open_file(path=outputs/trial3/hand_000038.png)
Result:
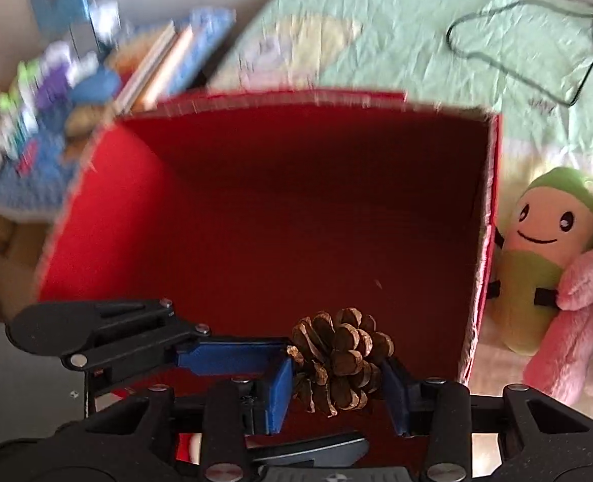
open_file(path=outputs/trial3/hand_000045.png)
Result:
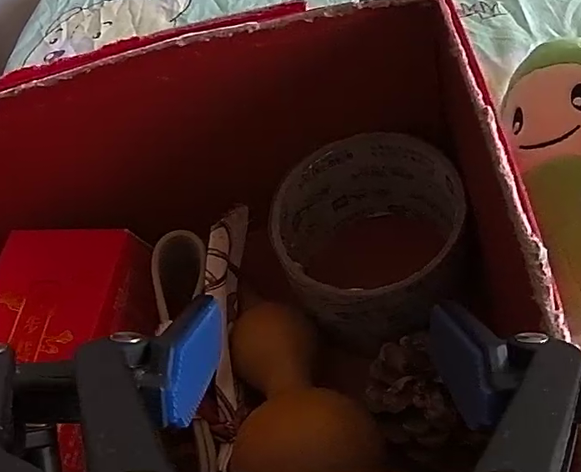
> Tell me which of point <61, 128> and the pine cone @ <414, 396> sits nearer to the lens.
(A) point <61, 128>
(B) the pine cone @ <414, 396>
B
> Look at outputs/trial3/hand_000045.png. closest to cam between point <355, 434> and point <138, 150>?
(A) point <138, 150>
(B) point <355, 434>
B
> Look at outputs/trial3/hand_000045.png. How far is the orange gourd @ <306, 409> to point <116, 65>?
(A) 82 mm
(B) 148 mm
B
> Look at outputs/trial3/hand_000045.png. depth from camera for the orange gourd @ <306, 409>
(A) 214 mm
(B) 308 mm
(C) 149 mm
A
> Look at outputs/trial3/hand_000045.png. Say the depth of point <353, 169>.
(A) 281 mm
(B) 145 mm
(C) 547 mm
A
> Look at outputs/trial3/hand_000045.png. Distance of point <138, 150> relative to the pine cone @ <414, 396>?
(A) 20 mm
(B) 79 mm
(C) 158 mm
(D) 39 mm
C
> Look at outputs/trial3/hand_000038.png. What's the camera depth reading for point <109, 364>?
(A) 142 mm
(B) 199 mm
A
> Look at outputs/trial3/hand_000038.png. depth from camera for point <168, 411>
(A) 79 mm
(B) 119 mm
A
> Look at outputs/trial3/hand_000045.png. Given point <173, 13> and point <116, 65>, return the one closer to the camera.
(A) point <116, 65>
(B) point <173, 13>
A
